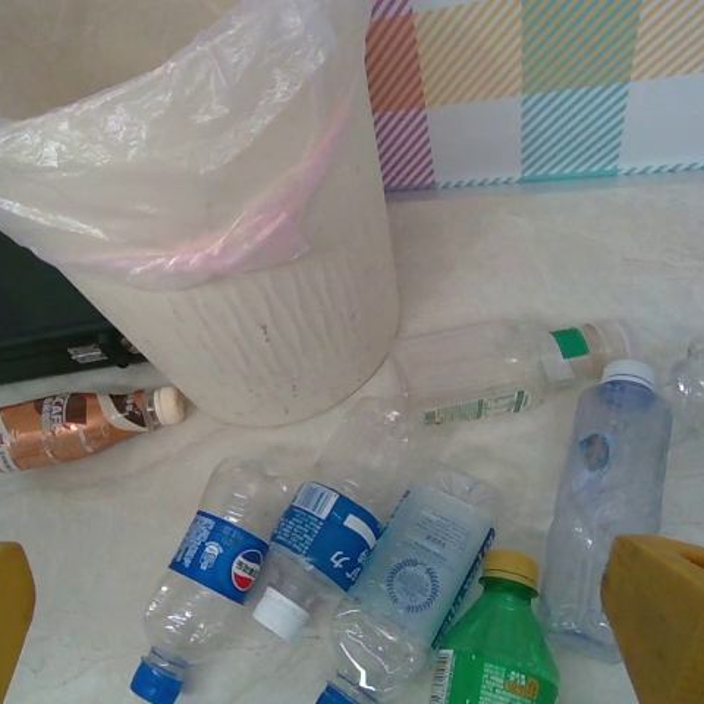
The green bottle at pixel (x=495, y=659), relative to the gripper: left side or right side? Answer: To bring the tool in line with the green bottle at pixel (x=495, y=659), nudge it right.
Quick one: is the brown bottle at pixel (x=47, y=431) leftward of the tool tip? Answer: Yep
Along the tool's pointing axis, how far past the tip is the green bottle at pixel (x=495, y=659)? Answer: Projected onto the approach axis, the distance from the fingertips to the green bottle at pixel (x=495, y=659) comes to 121mm.
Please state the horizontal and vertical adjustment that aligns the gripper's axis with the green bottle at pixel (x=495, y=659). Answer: The alignment correction needed for the green bottle at pixel (x=495, y=659) in gripper coordinates is 91mm right and 190mm down.
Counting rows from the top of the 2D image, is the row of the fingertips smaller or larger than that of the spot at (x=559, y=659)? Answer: The row number is smaller for the fingertips.
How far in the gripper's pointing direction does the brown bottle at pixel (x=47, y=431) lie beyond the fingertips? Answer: In the gripper's forward direction, the gap from the tips to the brown bottle at pixel (x=47, y=431) measures 326mm.
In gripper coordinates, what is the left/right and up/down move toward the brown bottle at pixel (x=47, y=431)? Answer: The in-plane displacement from the gripper axis to the brown bottle at pixel (x=47, y=431) amounts to 216mm left and 193mm down.
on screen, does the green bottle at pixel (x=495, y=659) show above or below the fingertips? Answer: In the picture, the green bottle at pixel (x=495, y=659) is below the fingertips.
